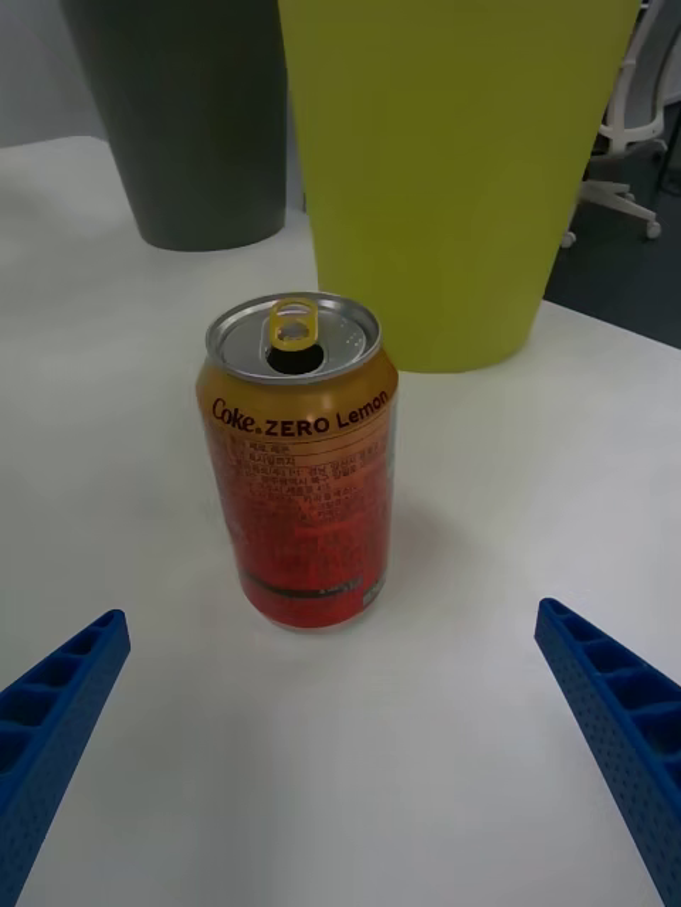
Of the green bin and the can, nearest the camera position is the can.
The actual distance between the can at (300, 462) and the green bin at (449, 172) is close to eight inches.
